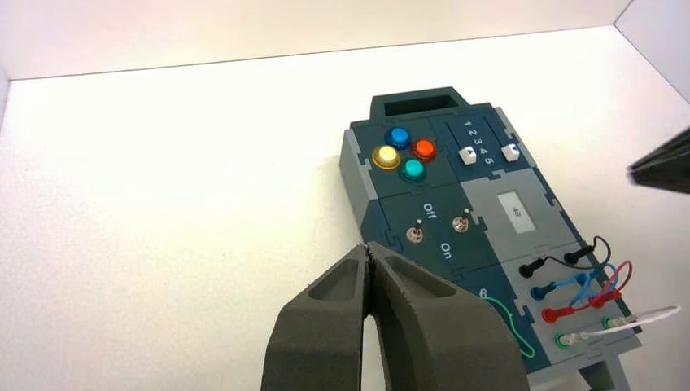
how far the spot at <430, 374> from the spot at <656, 176>
Measure in centimeters. Reply in plain English. -> They're about 28.9 centimeters apart.
the depth at the spot at <465, 300> (centimeters)? Reply in plain English. -> I'd say 8.5 centimeters.
what's the real distance the spot at <146, 59> to the spot at <545, 107>
Measure in centimeters. Reply in plain English. -> I'd say 66.1 centimeters.
How much distance separates the camera from the spot at <545, 107> (centimeters)? Reply in plain English. -> 60.6 centimeters, roughly.
